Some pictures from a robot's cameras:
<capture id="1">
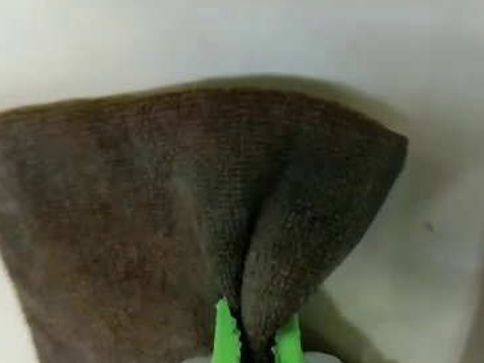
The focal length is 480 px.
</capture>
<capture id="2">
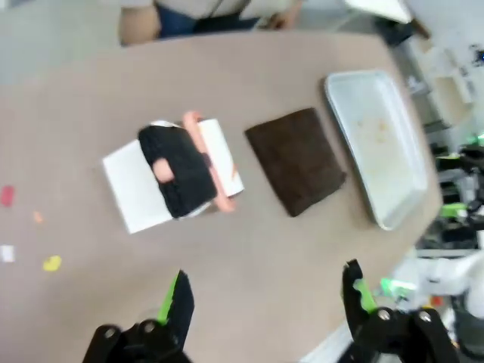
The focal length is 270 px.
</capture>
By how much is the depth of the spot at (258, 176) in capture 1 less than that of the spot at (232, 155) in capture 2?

288 millimetres

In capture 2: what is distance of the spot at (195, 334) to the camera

approx. 352 millimetres

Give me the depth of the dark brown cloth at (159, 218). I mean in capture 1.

approx. 152 millimetres

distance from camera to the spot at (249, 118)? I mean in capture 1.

approx. 135 millimetres

